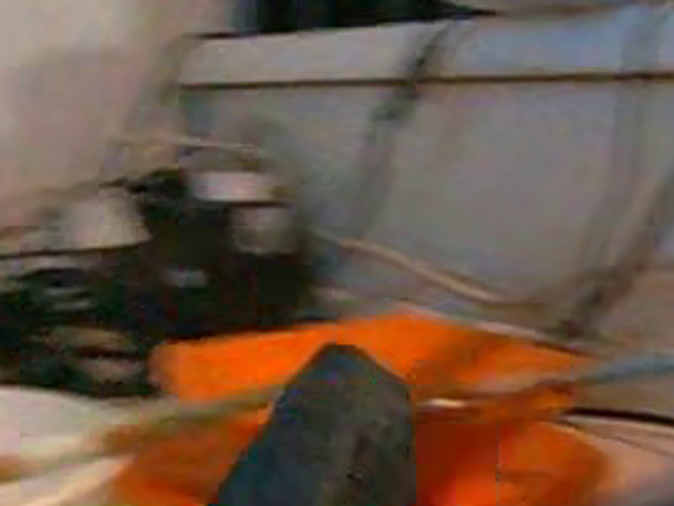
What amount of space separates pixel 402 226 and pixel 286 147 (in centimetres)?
16.9

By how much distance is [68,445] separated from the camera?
318mm

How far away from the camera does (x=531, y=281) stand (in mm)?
613

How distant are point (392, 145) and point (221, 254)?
0.149 metres

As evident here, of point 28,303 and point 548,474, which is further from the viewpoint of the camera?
point 28,303

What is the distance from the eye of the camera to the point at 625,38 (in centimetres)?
53.4

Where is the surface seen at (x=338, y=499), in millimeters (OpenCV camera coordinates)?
(0, 18, 73)

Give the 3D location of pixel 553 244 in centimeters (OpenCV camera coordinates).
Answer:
(13.2, -0.5, 59.9)

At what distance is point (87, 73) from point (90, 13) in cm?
4.9

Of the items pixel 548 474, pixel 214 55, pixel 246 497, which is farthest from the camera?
pixel 214 55

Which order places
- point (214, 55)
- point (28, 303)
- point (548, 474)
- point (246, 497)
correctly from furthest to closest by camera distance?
point (214, 55) → point (28, 303) → point (548, 474) → point (246, 497)

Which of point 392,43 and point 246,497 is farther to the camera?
point 392,43

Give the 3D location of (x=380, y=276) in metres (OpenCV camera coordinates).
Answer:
(0.033, 0.018, 0.739)

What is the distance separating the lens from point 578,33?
22.16 inches

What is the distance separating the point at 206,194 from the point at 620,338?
13.71 inches

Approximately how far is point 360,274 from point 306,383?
2.180 ft

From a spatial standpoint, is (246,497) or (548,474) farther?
(548,474)

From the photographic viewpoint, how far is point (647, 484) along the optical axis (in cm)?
44.6

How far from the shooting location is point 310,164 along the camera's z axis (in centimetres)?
82.7

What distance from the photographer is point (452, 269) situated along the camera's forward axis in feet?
2.226

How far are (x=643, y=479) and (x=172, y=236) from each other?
430mm

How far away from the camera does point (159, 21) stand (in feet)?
3.071

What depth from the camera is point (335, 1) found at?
0.839 m
